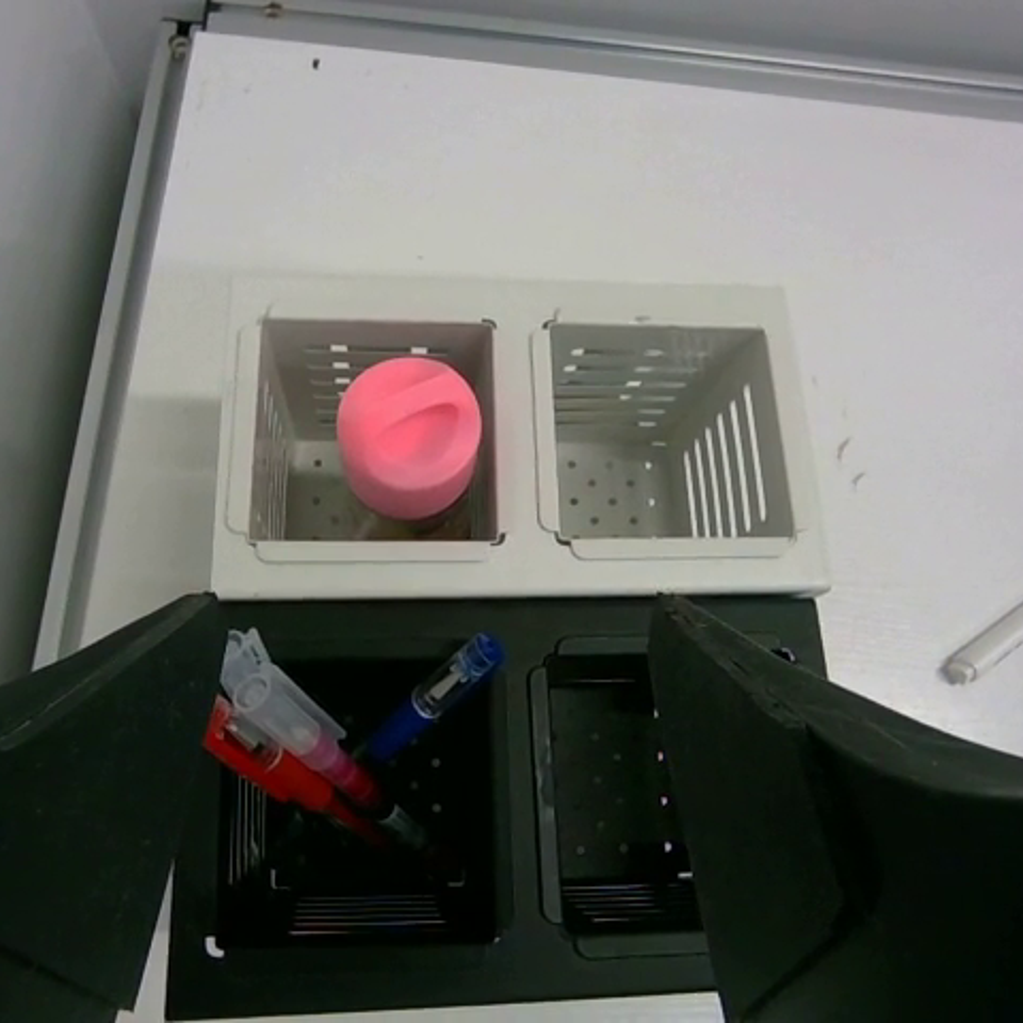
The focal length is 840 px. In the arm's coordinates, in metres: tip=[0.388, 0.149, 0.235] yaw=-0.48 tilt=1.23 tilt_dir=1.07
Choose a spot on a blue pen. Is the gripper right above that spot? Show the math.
Blue pen: pixel (442, 691)
Where the gripper would land: (425, 695)
Offset right in the image ≈ 0.005 m
Offset up in the image ≈ 0.001 m
Image right, in the arm's axes = (cos(yaw), sin(yaw)) = (cos(-0.48), sin(-0.48)) = (0.887, -0.462)
Image up, in the arm's axes = (-sin(yaw), cos(yaw)) = (0.462, 0.887)
Move = offset right × image right + offset up × image up = 0.005 × (0.887, -0.462) + 0.001 × (0.462, 0.887) = (0.005, -0.001) m
New position = tip + move = (0.388, 0.149) + (0.005, -0.001) = (0.393, 0.148) m
Length of the move = √(0.005² + (-0.001)²) = 0.005 m
Lined up (within 0.02 m)? 0.005 < 0.02, so yes
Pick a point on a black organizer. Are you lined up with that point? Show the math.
Black organizer: pixel (512, 970)
Where the gripper would land: (425, 695)
Offset right in the image ≈ 0.024 m
Offset up in the image ≈ -0.071 m
Image right, in the arm's axes = (cos(yaw), sin(yaw)) = (cos(-0.48), sin(-0.48)) = (0.887, -0.462)
Image up, in the arm's axes = (-sin(yaw), cos(yaw)) = (0.462, 0.887)
Move = offset right × image right + offset up × image up = 0.024 × (0.887, -0.462) + (-0.071) × (0.462, 0.887) = (-0.012, -0.074) m
New position = tip + move = (0.388, 0.149) + (-0.012, -0.074) = (0.376, 0.075) m
Length of the move = √((-0.012)² + (-0.074)²) = 0.075 m
Lined up (within 0.02 m)? 0.075 ≥ 0.02, so no
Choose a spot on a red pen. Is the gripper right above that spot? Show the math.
Red pen: pixel (278, 772)
Where the gripper would land: (425, 695)
Offset right in the image ≈ -0.041 m
Offset up in the image ≈ -0.021 m
Image right, in the arm's axes = (cos(yaw), sin(yaw)) = (cos(-0.48), sin(-0.48)) = (0.887, -0.462)
Image up, in the arm's axes = (-sin(yaw), cos(yaw)) = (0.462, 0.887)
Move = offset right × image right + offset up × image up = -0.041 × (0.887, -0.462) + (-0.021) × (0.462, 0.887) = (-0.046, 0.000) m
New position = tip + move = (0.388, 0.149) + (-0.046, 0.000) = (0.342, 0.149) m
Length of the move = √((-0.046)² + 0.000²) = 0.046 m
Lined up (within 0.02 m)? 0.046 ≥ 0.02, so no
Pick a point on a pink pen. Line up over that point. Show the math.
Pink pen: pixel (286, 723)
Where the gripper would land: (425, 695)
Offset right in the image ≈ -0.037 m
Offset up in the image ≈ -0.009 m
Image right, in the arm's axes = (cos(yaw), sin(yaw)) = (cos(-0.48), sin(-0.48)) = (0.887, -0.462)
Image up, in the arm's axes = (-sin(yaw), cos(yaw)) = (0.462, 0.887)
Move = offset right × image right + offset up × image up = -0.037 × (0.887, -0.462) + (-0.009) × (0.462, 0.887) = (-0.037, 0.009) m
New position = tip + move = (0.388, 0.149) + (-0.037, 0.009) = (0.351, 0.158) m
Length of the move = √((-0.037)² + 0.009²) = 0.038 m
Lined up before moving (within 0.02 m)? 0.038 ≥ 0.02, so no
